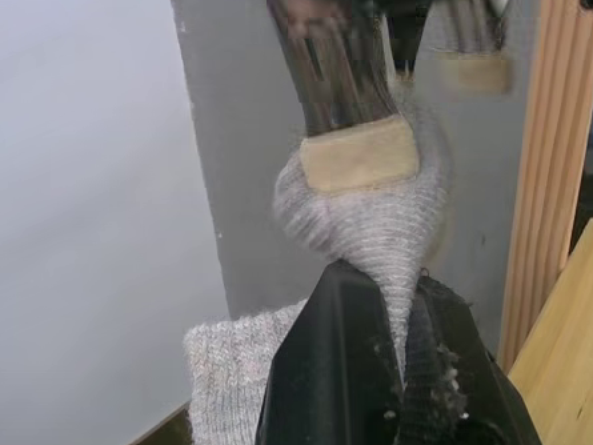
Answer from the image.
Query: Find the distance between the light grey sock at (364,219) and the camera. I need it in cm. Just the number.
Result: 8.6
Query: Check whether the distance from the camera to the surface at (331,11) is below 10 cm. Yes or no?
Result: Yes
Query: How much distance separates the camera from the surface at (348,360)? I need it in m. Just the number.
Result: 0.063
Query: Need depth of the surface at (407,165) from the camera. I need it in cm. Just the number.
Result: 8.9
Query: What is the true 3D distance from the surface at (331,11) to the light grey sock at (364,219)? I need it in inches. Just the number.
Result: 1.3
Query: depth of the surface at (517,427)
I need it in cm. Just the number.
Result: 6.1
